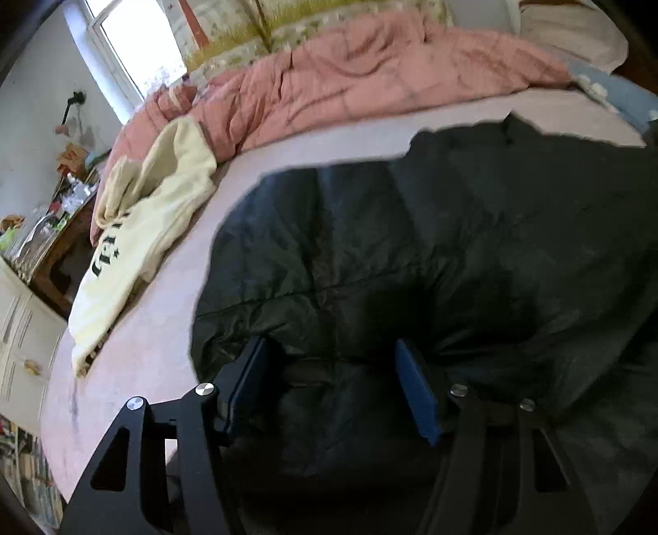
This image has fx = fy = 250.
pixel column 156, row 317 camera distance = 9.8 inches
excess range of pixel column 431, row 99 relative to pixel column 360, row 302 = 8.2 inches
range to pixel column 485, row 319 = 3.8 inches
